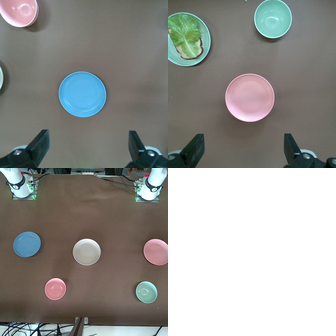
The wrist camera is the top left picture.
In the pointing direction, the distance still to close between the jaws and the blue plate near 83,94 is 42cm.
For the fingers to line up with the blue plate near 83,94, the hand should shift 5cm to the left.
